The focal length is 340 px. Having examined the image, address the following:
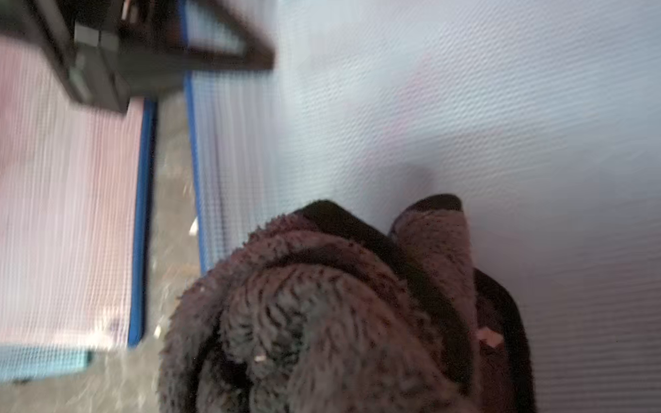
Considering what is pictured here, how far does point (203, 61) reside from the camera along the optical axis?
18.3 centimetres

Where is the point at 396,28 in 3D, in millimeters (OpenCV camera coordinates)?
(35, -86, 185)

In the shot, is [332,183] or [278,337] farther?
[332,183]

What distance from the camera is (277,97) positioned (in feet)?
0.660

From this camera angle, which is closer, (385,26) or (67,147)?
(385,26)

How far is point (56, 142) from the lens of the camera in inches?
10.17

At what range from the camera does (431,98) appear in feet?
0.558

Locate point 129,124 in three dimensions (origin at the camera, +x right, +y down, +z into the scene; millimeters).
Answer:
(-137, -51, 238)

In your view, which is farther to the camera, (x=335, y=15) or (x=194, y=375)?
(x=335, y=15)

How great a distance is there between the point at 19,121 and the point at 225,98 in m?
0.186

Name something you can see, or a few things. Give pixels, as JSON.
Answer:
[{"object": "dark grey fluffy cloth", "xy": [329, 359]}]

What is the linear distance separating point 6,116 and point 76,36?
0.195m

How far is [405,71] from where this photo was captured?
17.8 centimetres

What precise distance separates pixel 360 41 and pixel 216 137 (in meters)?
0.099

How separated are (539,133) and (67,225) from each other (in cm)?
29.7

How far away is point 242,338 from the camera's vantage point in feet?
0.249

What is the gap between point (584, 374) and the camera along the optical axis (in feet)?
0.418

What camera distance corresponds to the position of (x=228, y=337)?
7.7 cm
